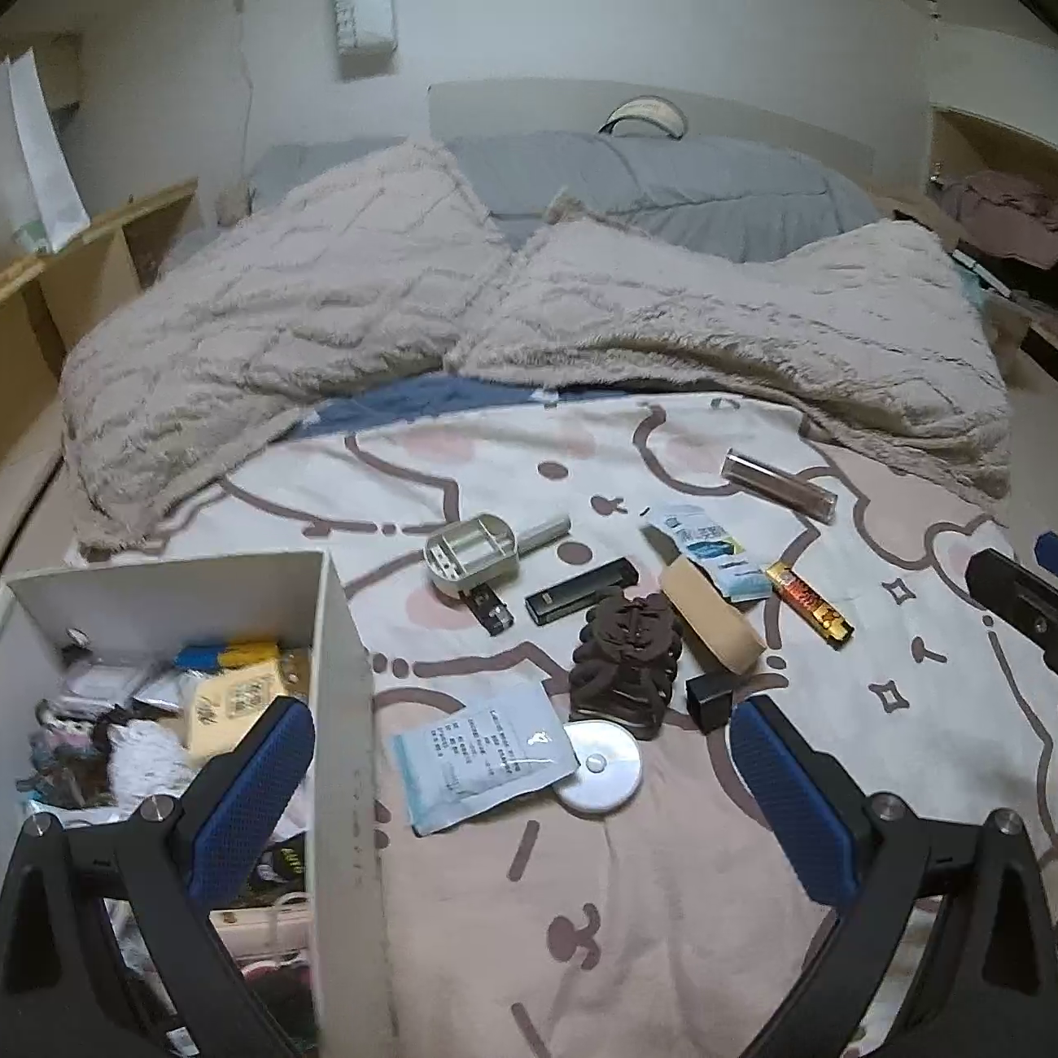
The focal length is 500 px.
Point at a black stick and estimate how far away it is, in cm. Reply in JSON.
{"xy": [580, 591], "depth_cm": 33.0}
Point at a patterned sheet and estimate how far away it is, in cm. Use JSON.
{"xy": [645, 937], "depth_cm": 19.1}
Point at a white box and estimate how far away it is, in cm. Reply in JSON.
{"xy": [340, 652], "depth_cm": 22.7}
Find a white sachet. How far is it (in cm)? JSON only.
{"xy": [483, 754], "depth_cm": 25.3}
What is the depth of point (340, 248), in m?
0.510
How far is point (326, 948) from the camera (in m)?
0.121
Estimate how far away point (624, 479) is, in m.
0.403
